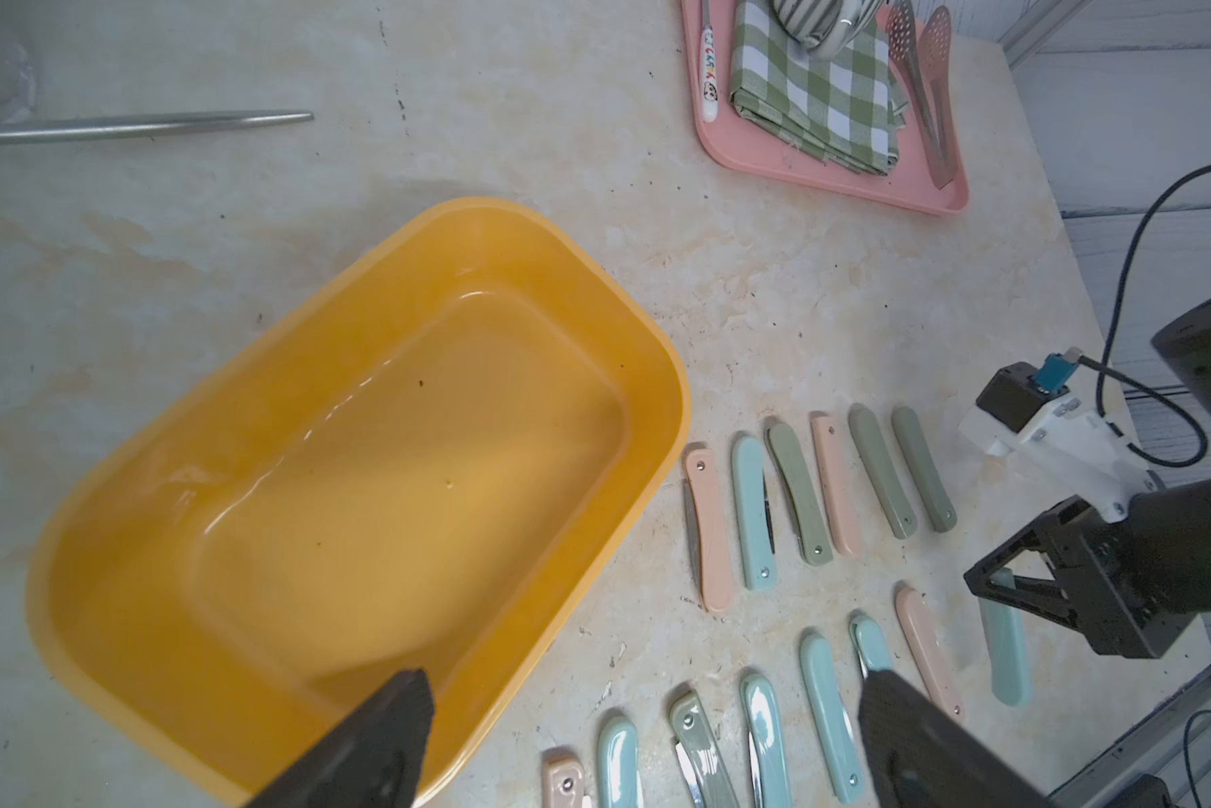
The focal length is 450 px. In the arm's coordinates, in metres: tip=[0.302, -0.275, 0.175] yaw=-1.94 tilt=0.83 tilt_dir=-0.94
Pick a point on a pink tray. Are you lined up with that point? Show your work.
Pink tray: at (739, 144)
Where the gripper would land, going straight down: (466, 585)
Offset right in the image ≈ 0.201 m
Offset up in the image ≈ 0.321 m
Image right, in the arm's axes = (cos(yaw), sin(yaw)) = (cos(-1.94), sin(-1.94)) = (-0.361, -0.933)
Image up, in the arm's axes = (-sin(yaw), cos(yaw)) = (0.933, -0.361)
Move = offset right × image right + offset up × image up = 0.201 × (-0.361, -0.933) + 0.321 × (0.933, -0.361) = (0.227, -0.303) m
New position = tip + move = (0.302, -0.275) + (0.227, -0.303) = (0.529, -0.578) m
Distance to move = √(0.227² + (-0.303)²) = 0.379 m
Lined up (within 0.02 m)? 0.379 ≥ 0.02, so no
